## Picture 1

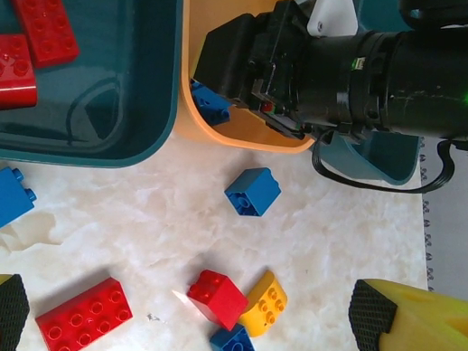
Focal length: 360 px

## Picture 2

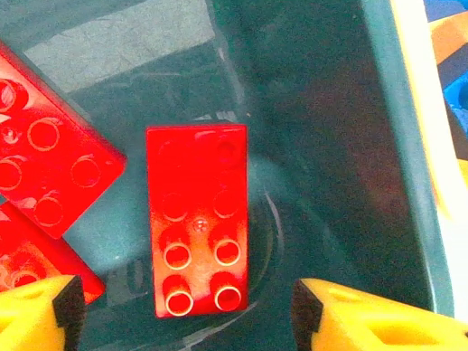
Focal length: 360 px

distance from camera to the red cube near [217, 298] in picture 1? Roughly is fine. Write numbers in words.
Twelve inches
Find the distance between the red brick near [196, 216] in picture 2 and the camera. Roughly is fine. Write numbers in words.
Four inches
